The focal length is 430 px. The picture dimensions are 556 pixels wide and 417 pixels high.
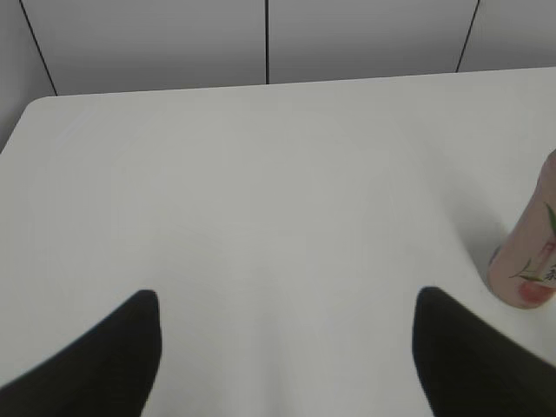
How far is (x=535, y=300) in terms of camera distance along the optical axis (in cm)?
40.6

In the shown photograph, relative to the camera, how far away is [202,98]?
0.690 meters

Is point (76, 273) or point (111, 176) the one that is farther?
point (111, 176)

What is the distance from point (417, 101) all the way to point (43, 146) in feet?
1.847

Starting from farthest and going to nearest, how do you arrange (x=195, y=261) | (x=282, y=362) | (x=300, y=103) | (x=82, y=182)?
1. (x=300, y=103)
2. (x=82, y=182)
3. (x=195, y=261)
4. (x=282, y=362)

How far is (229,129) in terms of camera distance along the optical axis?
627 mm

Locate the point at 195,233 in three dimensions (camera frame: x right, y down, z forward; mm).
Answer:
(-92, 44, 482)

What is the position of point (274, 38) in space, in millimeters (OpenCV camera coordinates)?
(-7, -273, 752)

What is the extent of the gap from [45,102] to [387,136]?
530 mm

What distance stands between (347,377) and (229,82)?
0.587 meters

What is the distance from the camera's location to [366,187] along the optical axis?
1.770 ft

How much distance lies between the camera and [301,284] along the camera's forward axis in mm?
433

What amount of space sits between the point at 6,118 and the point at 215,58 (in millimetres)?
350

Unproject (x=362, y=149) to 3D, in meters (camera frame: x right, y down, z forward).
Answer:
(0.118, -0.062, 0.596)

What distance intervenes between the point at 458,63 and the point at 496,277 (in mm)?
526

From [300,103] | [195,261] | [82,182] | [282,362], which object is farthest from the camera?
[300,103]

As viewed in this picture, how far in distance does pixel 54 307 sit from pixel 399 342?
0.326 metres

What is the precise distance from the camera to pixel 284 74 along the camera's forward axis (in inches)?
31.28

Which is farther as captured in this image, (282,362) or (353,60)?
(353,60)

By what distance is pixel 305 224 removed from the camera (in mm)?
492

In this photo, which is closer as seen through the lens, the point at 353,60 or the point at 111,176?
the point at 111,176

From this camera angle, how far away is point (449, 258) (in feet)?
1.504

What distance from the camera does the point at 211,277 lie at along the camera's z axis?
438 mm
